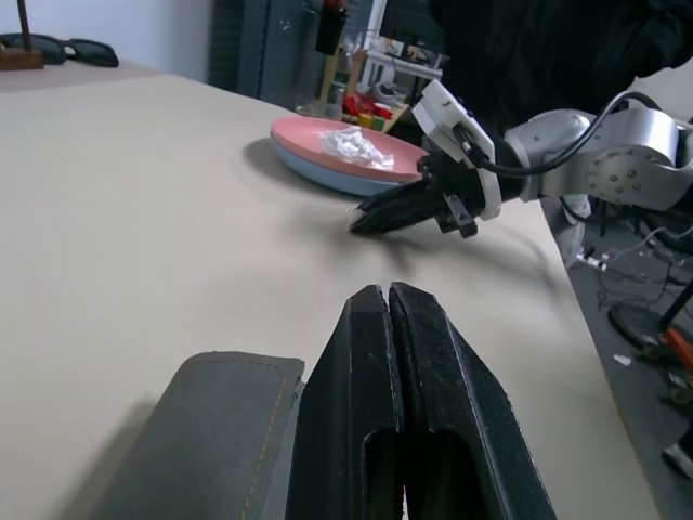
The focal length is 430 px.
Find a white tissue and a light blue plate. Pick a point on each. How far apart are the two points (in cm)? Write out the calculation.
White tissue: at (348, 143), depth ≈ 43.1 cm
Light blue plate: at (362, 186), depth ≈ 41.3 cm
Difference across the image ≈ 4.9 cm
Depth difference = 43.1 − 41.3 = 1.8 cm
Distance = √(difference across the image² + depth difference²) = √(4.9² + 1.8²) = 5.2 cm
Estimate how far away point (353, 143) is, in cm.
43.3
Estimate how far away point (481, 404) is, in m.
0.063
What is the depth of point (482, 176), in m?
0.314
